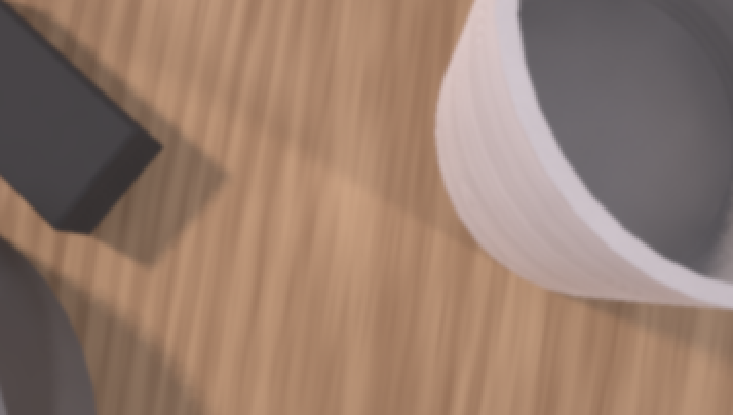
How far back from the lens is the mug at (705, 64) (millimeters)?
Roughly 181 millimeters.

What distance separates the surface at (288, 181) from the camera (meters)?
Roughly 0.18 meters.

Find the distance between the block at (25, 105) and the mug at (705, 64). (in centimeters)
Roughly 16 centimeters.

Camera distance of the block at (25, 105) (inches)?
Roughly 6 inches.

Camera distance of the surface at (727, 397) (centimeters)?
Roughly 18 centimeters.

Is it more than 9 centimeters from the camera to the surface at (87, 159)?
Yes.

